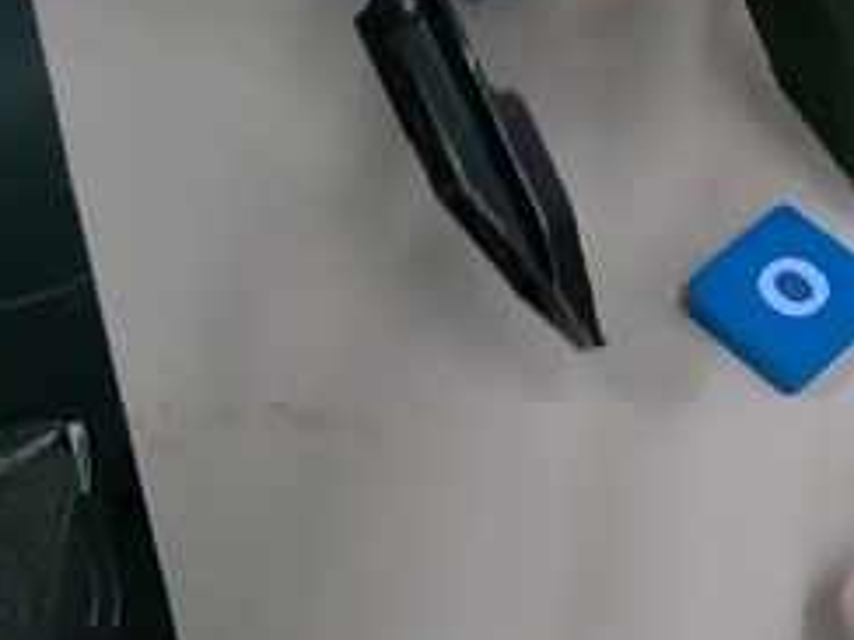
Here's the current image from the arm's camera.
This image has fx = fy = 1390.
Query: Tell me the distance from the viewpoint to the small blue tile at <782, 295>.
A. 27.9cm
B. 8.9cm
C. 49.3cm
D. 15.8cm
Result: A. 27.9cm
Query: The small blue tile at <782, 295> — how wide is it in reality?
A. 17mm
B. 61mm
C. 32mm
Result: C. 32mm
